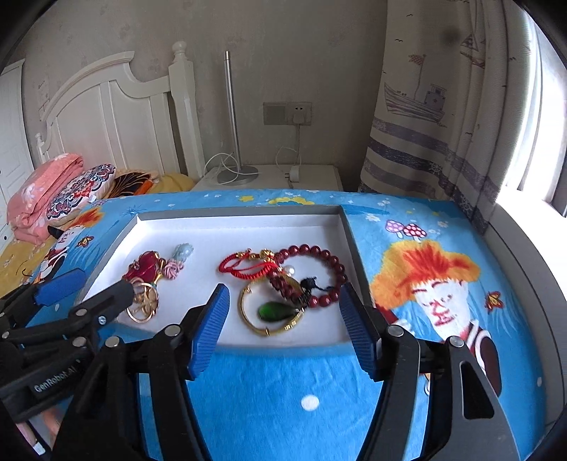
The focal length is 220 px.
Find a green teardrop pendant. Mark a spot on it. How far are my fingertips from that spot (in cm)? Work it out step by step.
Where the fingertips would meet: at (286, 294), depth ~ 12.9 cm
Green teardrop pendant: at (272, 311), depth ~ 17.8 cm
Ahead = object depth - fingertip depth = 17.8 - 12.9 = 4.9 cm
Right of the fingertips ~ -1.1 cm
Down from the fingertips ~ 2.9 cm
Total distance = sqrt(ahead**2 + right**2 + down**2) = sqrt(4.9**2 + (-1.1)**2 + 2.9**2) = 5.8 cm
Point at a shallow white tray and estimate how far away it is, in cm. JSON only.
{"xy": [215, 237], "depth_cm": 26.3}
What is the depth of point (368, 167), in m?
0.54
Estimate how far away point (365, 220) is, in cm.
28.3
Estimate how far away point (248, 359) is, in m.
0.15
